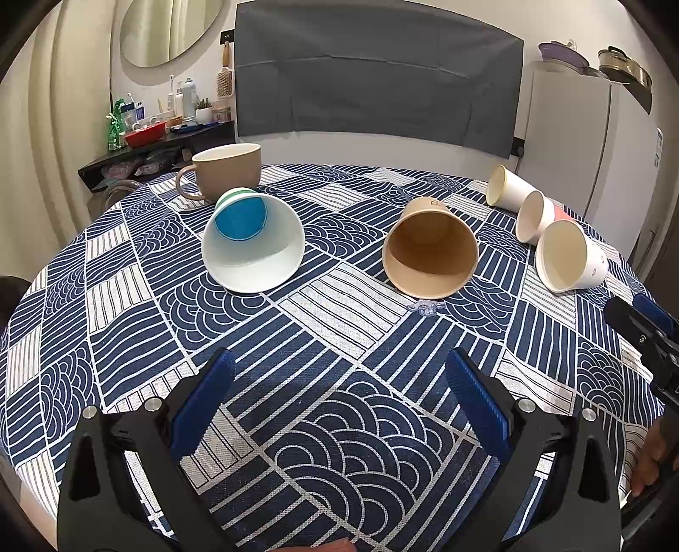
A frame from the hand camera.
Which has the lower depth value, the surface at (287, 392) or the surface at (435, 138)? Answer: Looks like the surface at (287, 392).
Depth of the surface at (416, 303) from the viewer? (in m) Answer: It's roughly 0.194 metres from the lens.
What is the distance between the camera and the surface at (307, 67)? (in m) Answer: 0.727 metres.
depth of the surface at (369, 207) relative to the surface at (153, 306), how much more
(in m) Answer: 0.155 metres.
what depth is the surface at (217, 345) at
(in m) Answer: It's 0.154 metres away.
